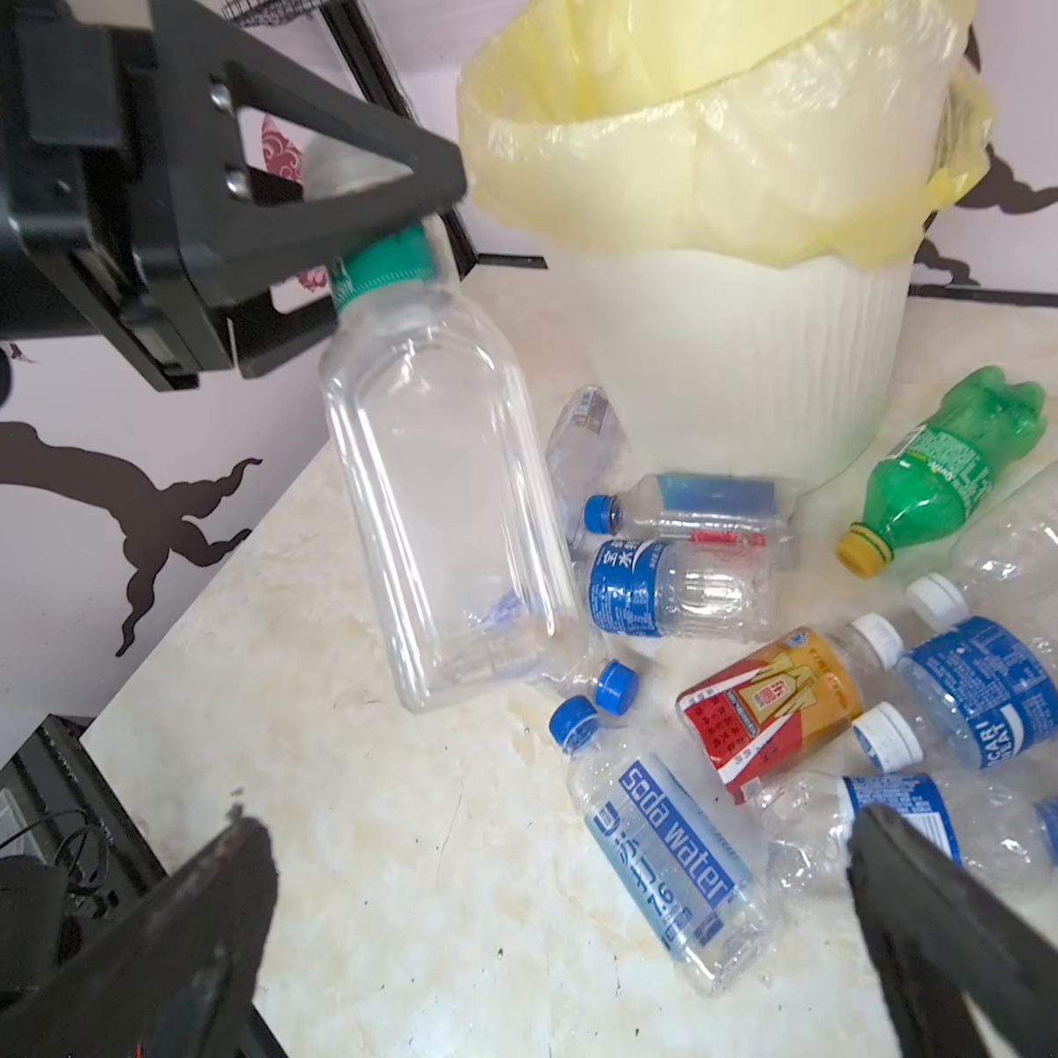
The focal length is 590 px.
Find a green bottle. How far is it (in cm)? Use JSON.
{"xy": [938, 459], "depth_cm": 37.8}
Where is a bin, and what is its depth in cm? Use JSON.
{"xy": [728, 367], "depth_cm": 36.1}
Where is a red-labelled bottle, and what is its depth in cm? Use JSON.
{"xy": [763, 706], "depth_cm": 33.3}
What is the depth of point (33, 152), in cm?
12.0
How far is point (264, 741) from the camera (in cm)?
51.3
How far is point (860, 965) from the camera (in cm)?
30.3
